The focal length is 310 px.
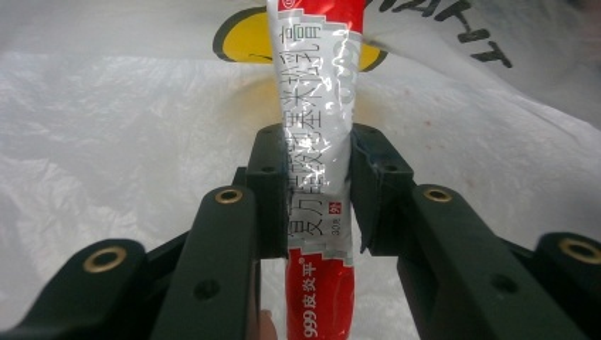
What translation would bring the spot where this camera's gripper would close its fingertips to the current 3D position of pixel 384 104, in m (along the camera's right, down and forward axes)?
(0.062, -0.048, 0.136)

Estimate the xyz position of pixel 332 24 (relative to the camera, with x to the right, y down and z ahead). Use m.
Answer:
(0.009, -0.043, 0.091)

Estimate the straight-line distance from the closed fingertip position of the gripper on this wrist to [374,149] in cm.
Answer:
2.4

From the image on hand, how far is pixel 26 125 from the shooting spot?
0.179 metres

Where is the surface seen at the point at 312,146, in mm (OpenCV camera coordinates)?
(4, -7, 95)

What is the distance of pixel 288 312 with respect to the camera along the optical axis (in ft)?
0.336

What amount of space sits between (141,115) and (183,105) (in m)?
0.027

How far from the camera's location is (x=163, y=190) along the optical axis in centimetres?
16.8

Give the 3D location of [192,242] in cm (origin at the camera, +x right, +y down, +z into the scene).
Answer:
(-2.2, 1.5, 6.2)

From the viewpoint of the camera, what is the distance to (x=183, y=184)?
0.562 feet

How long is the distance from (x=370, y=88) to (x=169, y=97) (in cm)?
15.5

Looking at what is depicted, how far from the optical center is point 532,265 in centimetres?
6.6

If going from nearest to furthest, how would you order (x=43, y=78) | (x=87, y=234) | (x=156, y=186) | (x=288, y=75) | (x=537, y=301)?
(x=537, y=301) → (x=288, y=75) → (x=87, y=234) → (x=156, y=186) → (x=43, y=78)

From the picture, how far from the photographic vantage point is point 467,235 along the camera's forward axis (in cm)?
6.3

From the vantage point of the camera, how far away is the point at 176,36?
212 mm

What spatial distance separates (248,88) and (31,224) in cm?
15.1

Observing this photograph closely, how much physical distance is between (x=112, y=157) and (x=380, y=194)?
0.159m

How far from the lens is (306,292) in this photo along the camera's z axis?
0.325 ft

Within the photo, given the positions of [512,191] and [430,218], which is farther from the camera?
[512,191]

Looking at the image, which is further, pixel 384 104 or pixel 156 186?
pixel 384 104

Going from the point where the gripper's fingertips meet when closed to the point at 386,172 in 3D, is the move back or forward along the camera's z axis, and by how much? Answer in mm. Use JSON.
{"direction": "back", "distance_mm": 28}

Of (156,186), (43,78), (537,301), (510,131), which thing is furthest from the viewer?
(510,131)

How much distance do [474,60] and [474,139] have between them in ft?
0.221

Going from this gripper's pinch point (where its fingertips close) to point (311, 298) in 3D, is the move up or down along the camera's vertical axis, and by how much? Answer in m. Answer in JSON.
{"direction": "down", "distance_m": 0.046}

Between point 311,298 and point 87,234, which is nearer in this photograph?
point 311,298

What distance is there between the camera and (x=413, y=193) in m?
0.078

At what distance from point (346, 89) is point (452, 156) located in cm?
15.4
